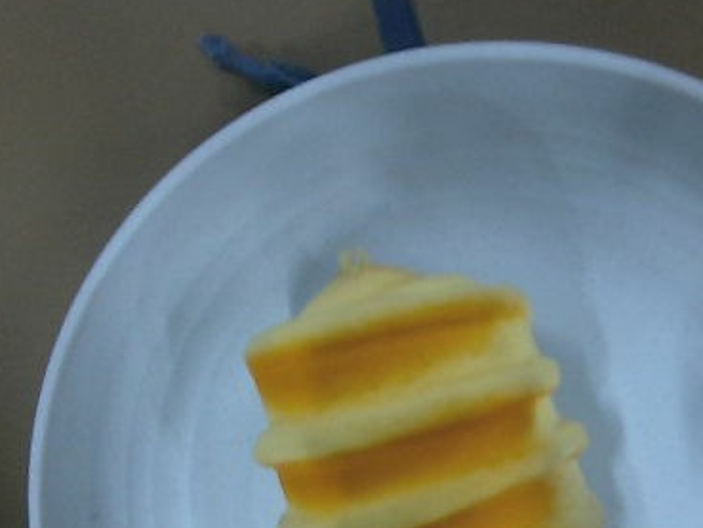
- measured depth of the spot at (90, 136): 221 mm
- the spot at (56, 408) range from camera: 212 mm
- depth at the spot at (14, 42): 222 mm
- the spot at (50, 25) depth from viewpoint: 221 mm
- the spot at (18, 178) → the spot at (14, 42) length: 32 mm
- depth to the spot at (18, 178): 225 mm
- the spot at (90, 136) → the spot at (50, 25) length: 27 mm
